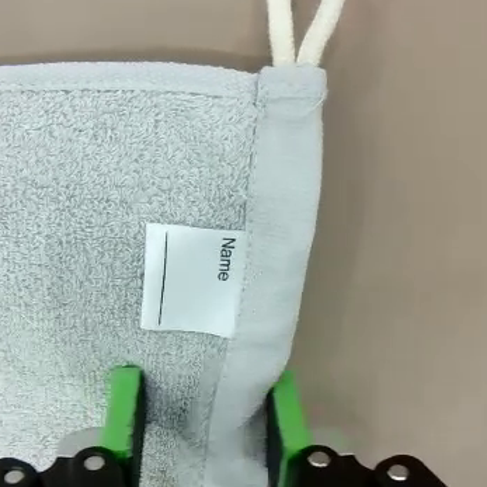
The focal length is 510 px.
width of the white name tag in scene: 2.8 cm
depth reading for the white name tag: 14.3 cm
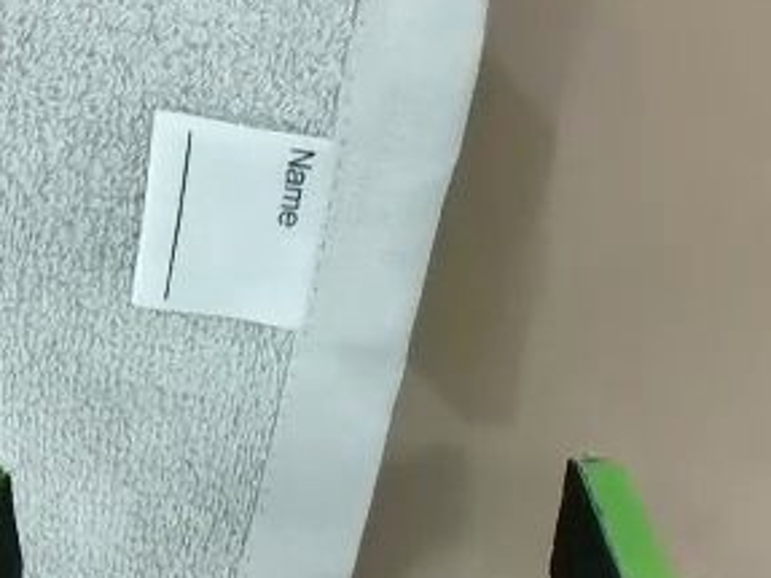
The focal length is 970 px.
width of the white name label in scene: 2.7 cm
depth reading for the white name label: 15.3 cm
